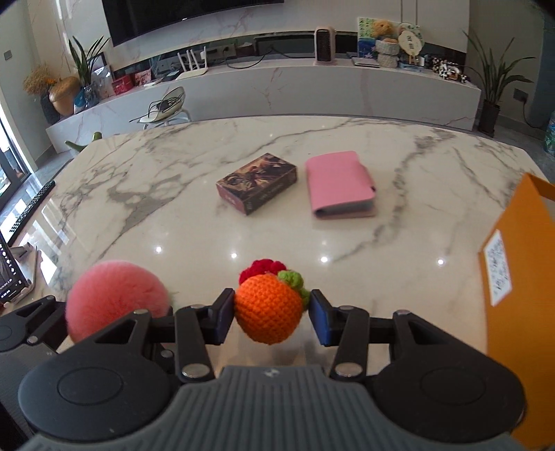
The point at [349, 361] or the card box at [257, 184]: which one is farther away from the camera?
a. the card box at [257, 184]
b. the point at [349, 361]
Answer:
a.
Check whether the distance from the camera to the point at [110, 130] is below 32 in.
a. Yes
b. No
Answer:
b.
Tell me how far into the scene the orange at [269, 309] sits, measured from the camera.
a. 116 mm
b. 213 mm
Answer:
a.
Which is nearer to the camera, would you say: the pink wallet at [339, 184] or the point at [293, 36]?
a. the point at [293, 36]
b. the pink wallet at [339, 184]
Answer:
b.
